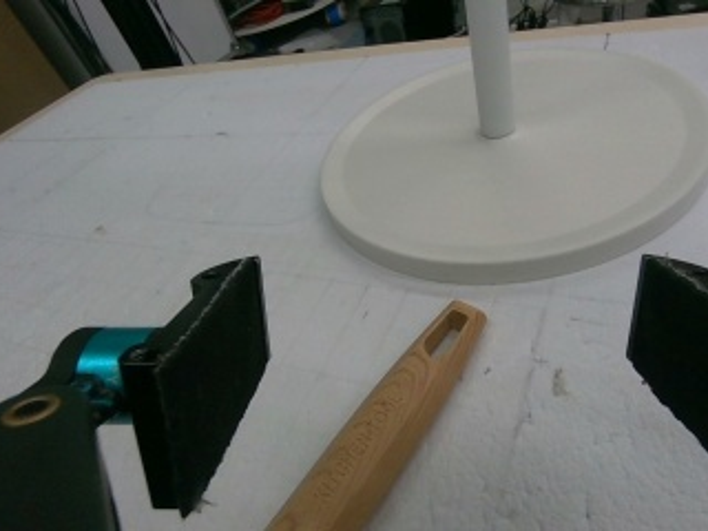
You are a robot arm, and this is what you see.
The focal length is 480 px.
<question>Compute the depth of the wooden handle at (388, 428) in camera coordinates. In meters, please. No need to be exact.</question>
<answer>Looks like 0.15m.</answer>
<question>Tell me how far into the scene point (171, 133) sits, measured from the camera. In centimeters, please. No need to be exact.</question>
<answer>About 42cm.</answer>
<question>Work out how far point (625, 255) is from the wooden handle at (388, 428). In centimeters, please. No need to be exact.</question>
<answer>Around 12cm, point to point.</answer>
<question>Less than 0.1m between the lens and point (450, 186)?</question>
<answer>no</answer>
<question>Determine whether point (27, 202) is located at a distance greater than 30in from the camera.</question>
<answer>no</answer>
